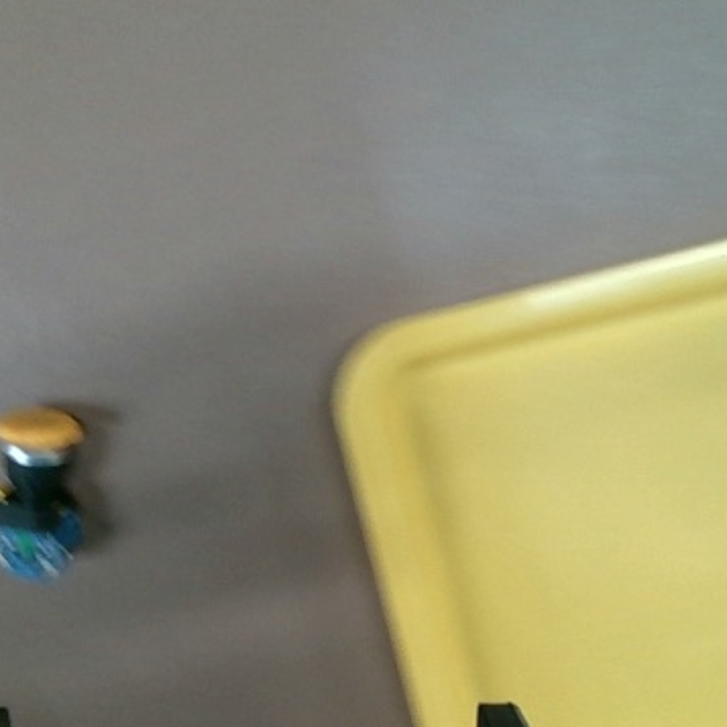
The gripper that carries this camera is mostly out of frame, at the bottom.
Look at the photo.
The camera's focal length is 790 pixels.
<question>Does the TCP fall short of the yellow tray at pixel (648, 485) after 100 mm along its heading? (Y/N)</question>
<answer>Y.</answer>
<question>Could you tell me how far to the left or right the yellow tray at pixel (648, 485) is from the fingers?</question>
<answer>Right 167 mm.</answer>
